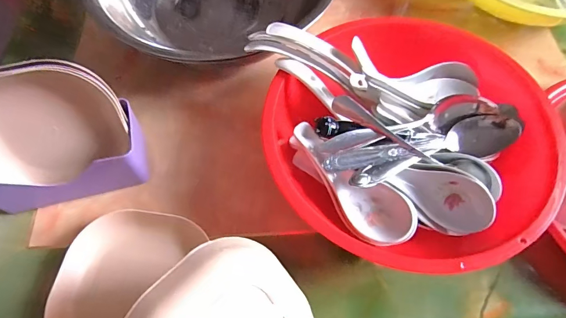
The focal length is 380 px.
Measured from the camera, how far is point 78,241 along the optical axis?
33.1cm

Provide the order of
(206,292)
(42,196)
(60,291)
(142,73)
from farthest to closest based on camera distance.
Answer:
(142,73) > (42,196) > (60,291) > (206,292)

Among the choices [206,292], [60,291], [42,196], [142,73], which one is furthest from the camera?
[142,73]

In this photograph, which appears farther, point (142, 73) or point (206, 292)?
point (142, 73)

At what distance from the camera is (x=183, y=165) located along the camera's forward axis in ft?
1.304

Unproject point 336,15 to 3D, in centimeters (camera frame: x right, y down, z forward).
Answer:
(6.9, -18.6, 48.8)

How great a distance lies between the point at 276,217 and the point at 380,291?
0.376 feet

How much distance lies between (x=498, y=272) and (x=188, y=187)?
0.303 meters

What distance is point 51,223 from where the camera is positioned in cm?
36.6

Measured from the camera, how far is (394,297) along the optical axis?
1.102 feet

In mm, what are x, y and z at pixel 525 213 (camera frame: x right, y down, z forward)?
(189, 43, 295)

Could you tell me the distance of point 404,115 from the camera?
1.132 ft

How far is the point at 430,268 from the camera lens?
271 millimetres

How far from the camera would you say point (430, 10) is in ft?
1.647

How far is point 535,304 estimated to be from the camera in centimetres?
32.7

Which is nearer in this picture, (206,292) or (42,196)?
(206,292)

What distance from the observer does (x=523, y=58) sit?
0.463 metres

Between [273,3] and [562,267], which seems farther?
[273,3]

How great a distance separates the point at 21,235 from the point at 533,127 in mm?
483

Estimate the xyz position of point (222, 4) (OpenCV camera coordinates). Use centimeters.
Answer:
(-7.7, -19.7, 48.3)

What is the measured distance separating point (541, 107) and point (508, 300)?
0.172m

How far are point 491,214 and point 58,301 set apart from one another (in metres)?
0.359

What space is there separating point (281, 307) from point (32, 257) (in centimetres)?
24.6
